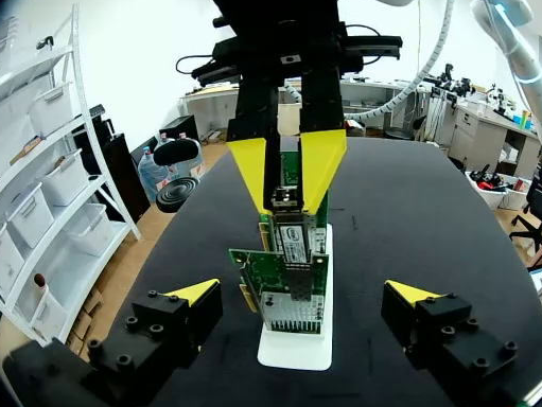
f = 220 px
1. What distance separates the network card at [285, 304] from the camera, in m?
The depth is 0.163 metres.
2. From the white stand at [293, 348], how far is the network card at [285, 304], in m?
Straight line: 0.093 metres.
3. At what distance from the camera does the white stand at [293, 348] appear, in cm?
About 20.9 centimetres from the camera.
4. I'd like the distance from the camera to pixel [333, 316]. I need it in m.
It's about 0.237 metres away.
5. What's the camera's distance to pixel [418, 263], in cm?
Roughly 27.1 centimetres from the viewpoint.
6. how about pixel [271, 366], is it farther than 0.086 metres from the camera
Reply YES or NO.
YES
